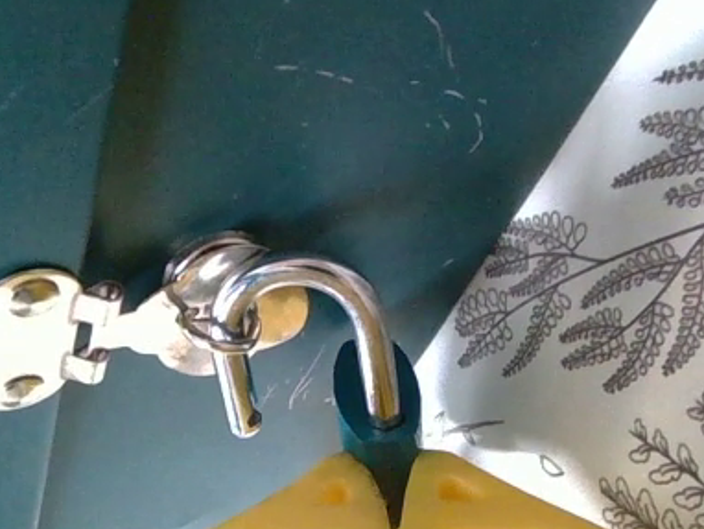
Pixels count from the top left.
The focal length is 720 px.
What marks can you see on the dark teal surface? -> Pale scratches and scuffs
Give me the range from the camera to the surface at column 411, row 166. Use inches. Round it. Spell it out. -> Three inches
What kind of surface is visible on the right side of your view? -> A white surface with a plant print
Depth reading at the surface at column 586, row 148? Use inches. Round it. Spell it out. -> Four inches
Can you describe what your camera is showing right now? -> A padlock with its shackle open is between my yellow gripper fingers, and the shackle hooks through a shiny metal latch. The latch is fixed to a dark teal surface with some scratches on it. To the right is a white surface printed with dark fern-like leaves.
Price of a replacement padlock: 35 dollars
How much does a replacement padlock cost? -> 35 dollars
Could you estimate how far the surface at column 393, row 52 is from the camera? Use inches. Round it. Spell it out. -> Three inches
